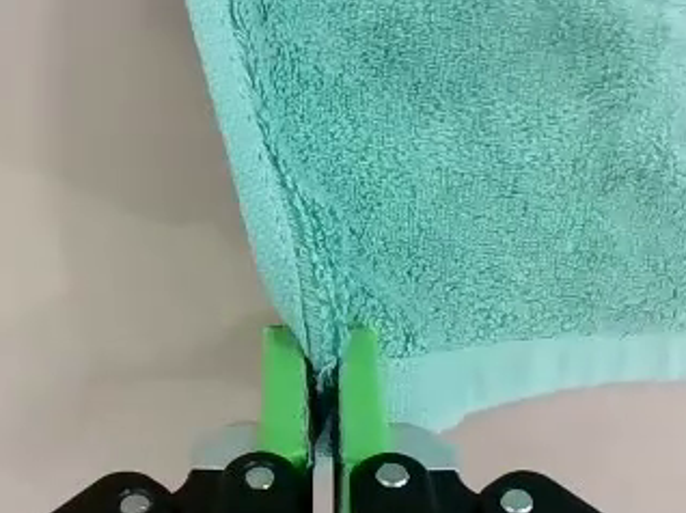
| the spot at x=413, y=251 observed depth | 18.8 cm |
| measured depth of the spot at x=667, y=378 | 24.2 cm |
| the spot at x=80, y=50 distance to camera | 17.0 cm |
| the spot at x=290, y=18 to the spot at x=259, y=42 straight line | 0.8 cm |
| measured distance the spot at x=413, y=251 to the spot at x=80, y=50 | 9.2 cm |
